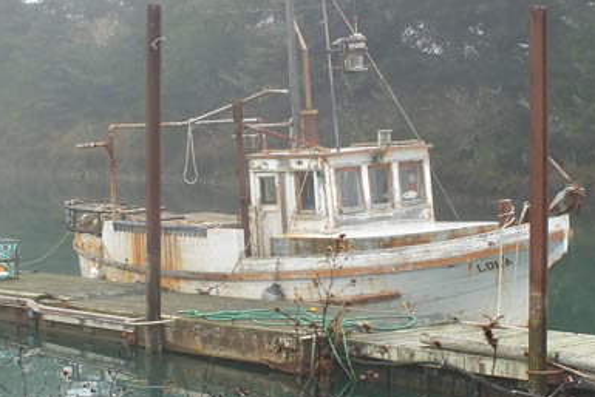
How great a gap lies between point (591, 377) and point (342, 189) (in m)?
7.05

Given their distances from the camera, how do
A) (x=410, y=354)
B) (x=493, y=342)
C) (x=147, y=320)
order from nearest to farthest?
1. (x=493, y=342)
2. (x=410, y=354)
3. (x=147, y=320)

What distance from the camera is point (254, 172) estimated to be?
1874 centimetres

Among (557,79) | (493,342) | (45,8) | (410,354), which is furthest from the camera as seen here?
(45,8)

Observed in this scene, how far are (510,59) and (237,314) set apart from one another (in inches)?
1109

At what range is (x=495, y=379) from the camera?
1274 cm

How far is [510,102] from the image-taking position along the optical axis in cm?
4130

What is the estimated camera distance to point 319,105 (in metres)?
49.6

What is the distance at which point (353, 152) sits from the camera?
1799 cm

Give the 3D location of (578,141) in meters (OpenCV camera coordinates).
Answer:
(9.25, -1.88, 38.01)

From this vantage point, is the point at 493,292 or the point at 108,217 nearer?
the point at 493,292

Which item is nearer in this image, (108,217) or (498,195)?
(108,217)

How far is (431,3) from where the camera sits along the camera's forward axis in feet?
142

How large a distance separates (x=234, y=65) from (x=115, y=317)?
121 feet

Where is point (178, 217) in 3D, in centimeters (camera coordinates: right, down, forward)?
(-226, 35, 2221)

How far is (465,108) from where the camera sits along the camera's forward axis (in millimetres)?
42564

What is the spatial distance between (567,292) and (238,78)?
99.9 feet

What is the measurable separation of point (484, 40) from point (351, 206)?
2648cm

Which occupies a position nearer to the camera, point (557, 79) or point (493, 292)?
point (493, 292)

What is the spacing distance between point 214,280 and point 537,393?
794 cm

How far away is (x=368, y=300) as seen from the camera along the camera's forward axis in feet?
55.2

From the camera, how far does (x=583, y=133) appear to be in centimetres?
3757

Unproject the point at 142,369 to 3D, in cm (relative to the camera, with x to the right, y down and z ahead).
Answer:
(-210, 233, 1584)
